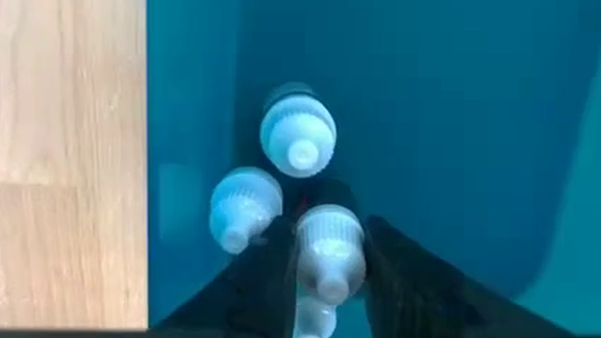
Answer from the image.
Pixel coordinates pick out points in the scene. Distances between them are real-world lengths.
- Euclidean distance pixel (x=486, y=327) to pixel (x=47, y=136): 12.9 centimeters
- pixel (x=450, y=46) depth: 13.7 centimeters
- sensor-to-pixel (x=47, y=136) distance: 13.6 centimeters
- line length pixel (x=14, y=137) to pixel (x=600, y=84): 17.8 centimeters
- pixel (x=427, y=26) distance from viewpoint: 13.5 centimeters
- depth reading for pixel (x=600, y=84): 14.3 centimeters
